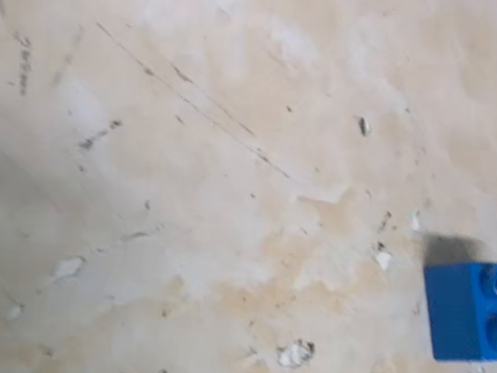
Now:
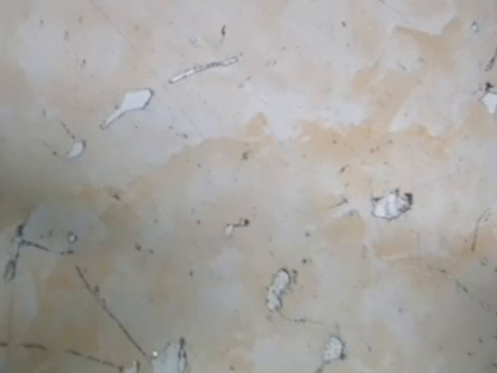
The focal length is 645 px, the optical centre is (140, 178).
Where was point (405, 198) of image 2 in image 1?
[307, 348]
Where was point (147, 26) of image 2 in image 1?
[81, 203]
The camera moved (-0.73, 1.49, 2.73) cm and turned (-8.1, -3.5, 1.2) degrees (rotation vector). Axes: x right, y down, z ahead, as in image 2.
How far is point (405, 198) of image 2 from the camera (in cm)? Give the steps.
Same point in image 1: (307, 348)
Lens distortion: small, but non-square pixels can throw off triangulation
Depth ≈ 18.0 cm
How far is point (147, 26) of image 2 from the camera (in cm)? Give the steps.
Same point in image 1: (81, 203)
Lens distortion: small, but non-square pixels can throw off triangulation
Depth ≈ 15.2 cm
